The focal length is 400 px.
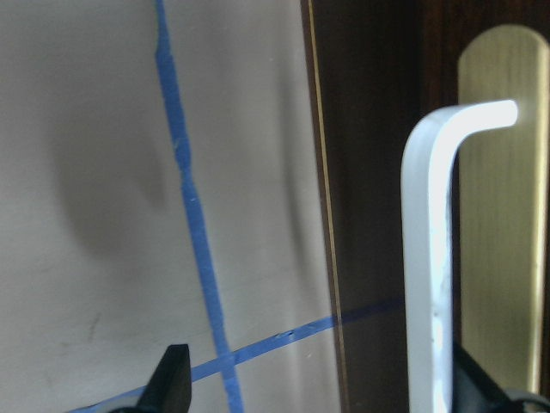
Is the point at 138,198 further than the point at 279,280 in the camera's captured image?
No

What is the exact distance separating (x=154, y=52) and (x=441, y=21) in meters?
0.149

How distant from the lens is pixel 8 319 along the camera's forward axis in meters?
0.219

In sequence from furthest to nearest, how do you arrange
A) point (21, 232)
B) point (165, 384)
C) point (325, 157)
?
point (325, 157) → point (21, 232) → point (165, 384)

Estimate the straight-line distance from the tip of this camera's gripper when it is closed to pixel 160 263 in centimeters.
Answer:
12.0

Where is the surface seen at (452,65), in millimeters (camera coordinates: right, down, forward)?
(72, -58, 163)

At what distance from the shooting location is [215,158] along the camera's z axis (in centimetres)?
24.5

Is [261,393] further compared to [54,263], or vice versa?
[261,393]

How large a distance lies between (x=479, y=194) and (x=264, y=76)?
150 millimetres

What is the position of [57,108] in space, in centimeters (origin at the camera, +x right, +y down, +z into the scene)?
(-11.6, -5.2, 21.0)

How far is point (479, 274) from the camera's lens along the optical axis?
15.5 centimetres

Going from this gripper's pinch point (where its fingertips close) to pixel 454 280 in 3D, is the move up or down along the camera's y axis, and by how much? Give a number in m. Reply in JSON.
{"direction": "up", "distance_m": 0.028}

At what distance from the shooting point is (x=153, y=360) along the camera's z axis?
252mm

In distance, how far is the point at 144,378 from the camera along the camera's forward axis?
25.2 cm

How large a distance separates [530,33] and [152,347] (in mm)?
247

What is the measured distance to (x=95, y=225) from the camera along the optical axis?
0.227 meters

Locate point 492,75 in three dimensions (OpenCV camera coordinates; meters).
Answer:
(0.076, -0.047, 0.139)

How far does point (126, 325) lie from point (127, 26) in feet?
0.566

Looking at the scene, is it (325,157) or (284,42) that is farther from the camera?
(325,157)

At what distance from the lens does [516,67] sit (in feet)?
0.435

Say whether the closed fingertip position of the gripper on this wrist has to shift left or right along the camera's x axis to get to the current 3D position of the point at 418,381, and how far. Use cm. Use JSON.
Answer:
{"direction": "right", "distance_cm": 3.6}

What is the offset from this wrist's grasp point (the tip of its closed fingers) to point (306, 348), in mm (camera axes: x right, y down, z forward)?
(9, 45, 131)

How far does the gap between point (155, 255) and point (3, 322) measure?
0.286 feet

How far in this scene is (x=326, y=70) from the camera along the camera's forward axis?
0.853 feet

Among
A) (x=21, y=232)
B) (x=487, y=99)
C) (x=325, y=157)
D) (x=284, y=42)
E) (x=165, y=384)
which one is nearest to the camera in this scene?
(x=165, y=384)

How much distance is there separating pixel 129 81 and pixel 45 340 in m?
0.154

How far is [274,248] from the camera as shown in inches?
10.59
